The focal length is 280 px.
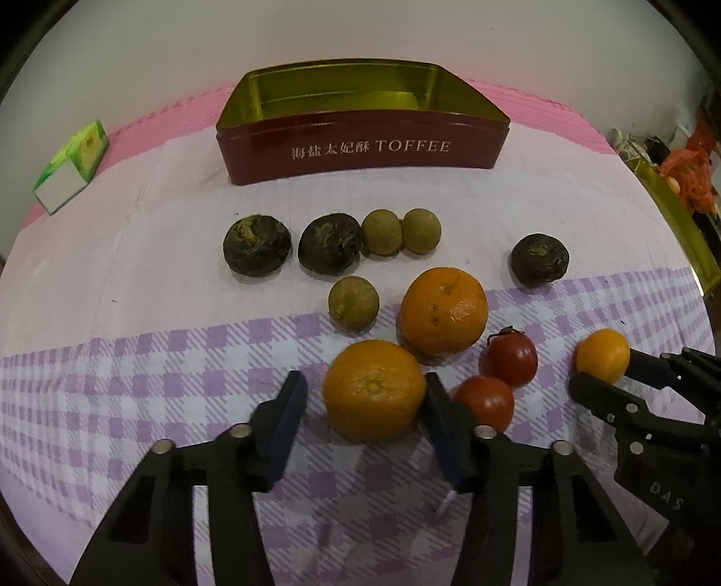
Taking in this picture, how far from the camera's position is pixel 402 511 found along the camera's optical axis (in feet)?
0.339

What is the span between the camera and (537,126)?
29.3 cm

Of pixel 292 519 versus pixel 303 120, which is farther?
pixel 303 120

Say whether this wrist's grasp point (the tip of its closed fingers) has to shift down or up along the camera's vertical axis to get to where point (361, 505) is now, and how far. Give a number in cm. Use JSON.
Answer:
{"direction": "down", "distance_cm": 5.8}

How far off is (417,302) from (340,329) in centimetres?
4.4

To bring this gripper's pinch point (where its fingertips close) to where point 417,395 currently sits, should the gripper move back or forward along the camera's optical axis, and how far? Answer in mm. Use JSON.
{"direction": "back", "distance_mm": 27}

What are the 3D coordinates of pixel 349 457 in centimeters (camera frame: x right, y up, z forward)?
(-0.6, -7.0, 11.5)

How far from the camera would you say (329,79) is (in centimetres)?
25.2

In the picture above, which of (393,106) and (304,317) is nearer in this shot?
(304,317)

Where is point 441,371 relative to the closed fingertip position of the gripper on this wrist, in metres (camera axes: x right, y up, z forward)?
(0.040, 0.001, 0.004)

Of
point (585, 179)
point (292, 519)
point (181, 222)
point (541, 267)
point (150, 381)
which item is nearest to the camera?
point (292, 519)

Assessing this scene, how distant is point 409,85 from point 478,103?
11.4 cm

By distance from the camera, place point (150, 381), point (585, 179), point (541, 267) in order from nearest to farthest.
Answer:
1. point (150, 381)
2. point (541, 267)
3. point (585, 179)

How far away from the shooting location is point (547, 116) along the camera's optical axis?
12.74 inches

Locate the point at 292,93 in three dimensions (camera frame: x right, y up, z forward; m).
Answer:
(-0.085, 0.254, 0.260)

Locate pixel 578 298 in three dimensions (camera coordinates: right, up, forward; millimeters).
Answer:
(159, 4, 160)

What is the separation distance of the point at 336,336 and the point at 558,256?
14.4cm

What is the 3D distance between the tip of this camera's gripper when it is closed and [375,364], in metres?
0.030

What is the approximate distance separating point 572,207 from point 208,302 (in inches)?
12.67

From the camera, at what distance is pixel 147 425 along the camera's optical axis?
0.360 ft

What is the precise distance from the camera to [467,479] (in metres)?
0.065

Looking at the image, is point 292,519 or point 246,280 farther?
point 246,280

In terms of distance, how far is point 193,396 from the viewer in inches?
4.75

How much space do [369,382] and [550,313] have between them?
0.134 metres

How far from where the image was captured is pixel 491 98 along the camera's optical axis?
314 mm

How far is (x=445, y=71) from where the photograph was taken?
0.785 feet

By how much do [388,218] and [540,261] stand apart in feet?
0.315
